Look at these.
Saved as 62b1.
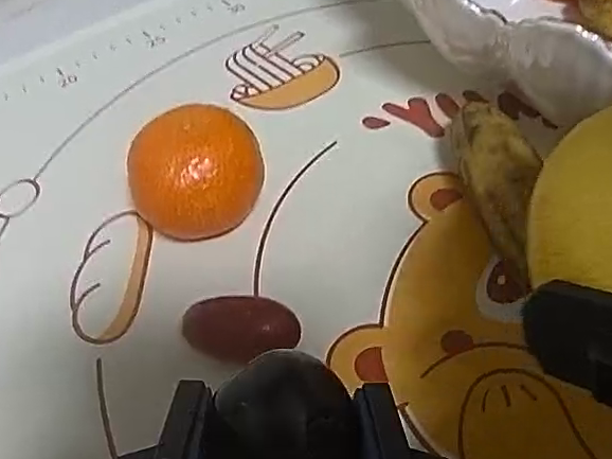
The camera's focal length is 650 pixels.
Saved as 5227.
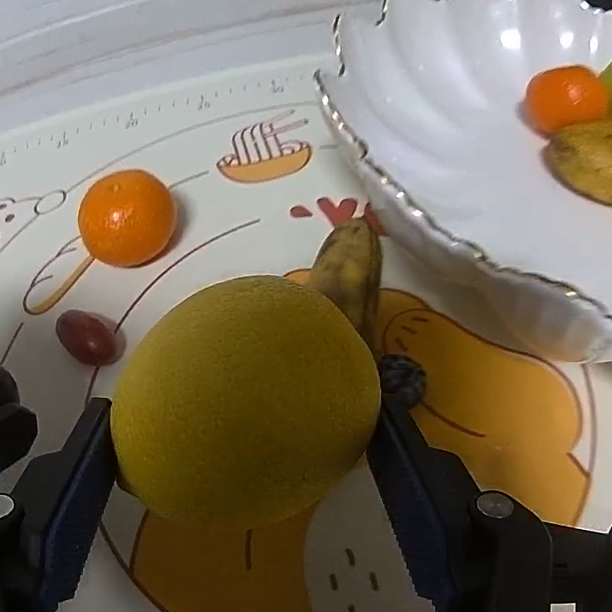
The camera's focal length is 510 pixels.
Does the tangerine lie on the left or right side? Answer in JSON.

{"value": "left"}

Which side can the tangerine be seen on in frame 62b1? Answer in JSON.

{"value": "left"}

